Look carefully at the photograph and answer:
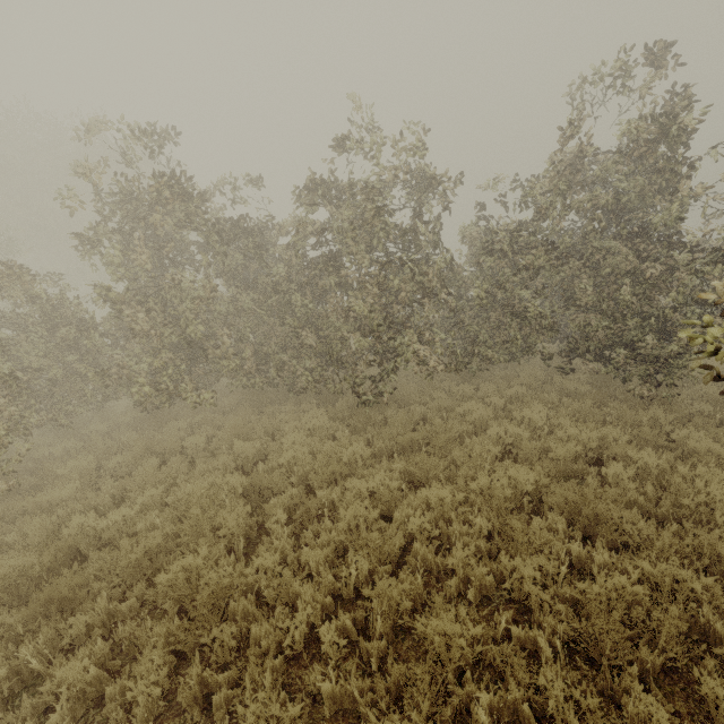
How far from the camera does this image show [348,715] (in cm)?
345

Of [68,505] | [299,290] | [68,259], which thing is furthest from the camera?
[68,259]

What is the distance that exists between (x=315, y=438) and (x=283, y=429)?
1.30 metres

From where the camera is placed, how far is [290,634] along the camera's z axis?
387 centimetres

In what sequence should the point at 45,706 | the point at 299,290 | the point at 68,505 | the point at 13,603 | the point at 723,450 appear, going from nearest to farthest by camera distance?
the point at 45,706 → the point at 13,603 → the point at 723,450 → the point at 68,505 → the point at 299,290

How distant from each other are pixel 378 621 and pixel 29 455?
969 cm

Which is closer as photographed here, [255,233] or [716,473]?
[716,473]

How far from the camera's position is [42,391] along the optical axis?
30.9 feet

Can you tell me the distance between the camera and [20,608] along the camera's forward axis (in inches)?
191

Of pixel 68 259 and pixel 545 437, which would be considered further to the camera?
pixel 68 259

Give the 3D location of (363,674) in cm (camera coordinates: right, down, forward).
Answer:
(2, 326, 378)

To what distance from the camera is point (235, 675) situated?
3787mm

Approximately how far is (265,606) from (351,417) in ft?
15.0

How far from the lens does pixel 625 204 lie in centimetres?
789

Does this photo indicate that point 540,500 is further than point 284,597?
Yes

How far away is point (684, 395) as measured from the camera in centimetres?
830

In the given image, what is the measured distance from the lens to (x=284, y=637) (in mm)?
4023

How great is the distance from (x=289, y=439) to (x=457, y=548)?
13.6 feet

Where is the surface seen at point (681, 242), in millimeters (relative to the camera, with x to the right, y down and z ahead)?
(6280, -2345, 7113)

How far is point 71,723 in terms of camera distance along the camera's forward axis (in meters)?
3.27

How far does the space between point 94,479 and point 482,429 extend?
841 centimetres

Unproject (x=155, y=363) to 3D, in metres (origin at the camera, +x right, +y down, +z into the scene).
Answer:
(-4.75, 0.04, 8.32)

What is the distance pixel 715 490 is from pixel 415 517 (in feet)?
13.4
